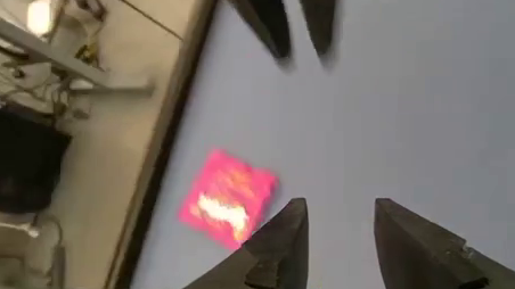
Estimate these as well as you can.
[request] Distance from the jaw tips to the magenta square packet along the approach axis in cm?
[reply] 20.1 centimeters
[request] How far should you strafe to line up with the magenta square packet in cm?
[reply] Left 8.4 centimeters
